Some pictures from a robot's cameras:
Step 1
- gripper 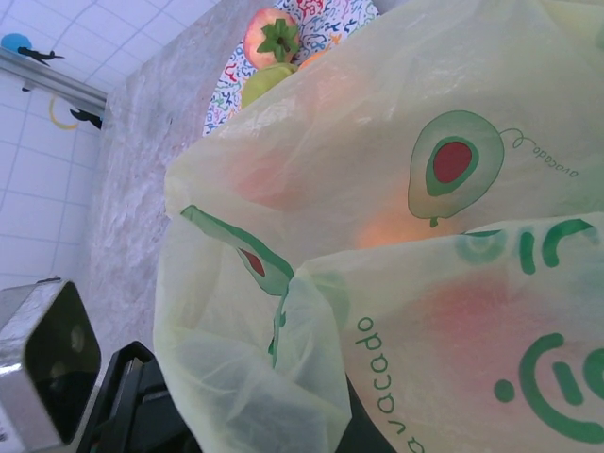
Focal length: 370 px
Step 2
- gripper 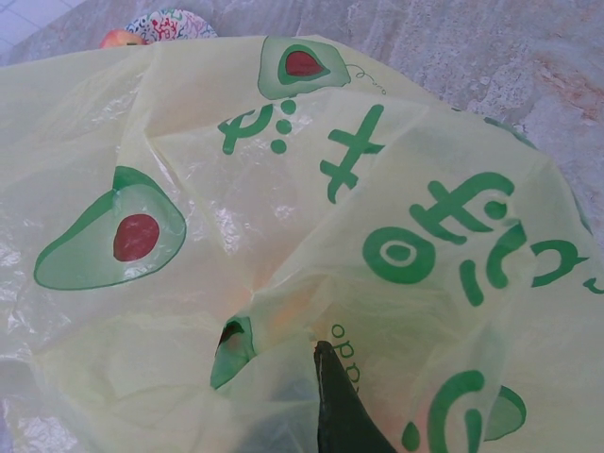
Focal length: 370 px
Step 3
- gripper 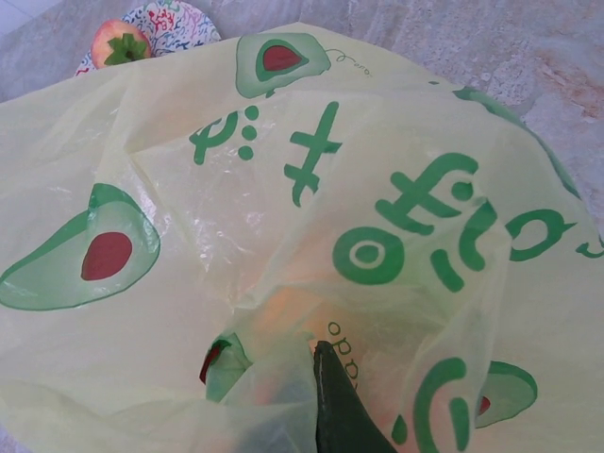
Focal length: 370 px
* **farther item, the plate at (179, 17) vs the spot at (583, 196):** the plate at (179, 17)
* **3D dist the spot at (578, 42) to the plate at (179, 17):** 347 mm
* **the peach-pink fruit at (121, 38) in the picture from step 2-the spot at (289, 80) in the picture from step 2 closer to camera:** the spot at (289, 80) in the picture from step 2
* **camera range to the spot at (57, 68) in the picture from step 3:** 481 mm
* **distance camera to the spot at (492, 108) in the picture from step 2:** 239 mm
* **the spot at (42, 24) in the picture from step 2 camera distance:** 549 mm
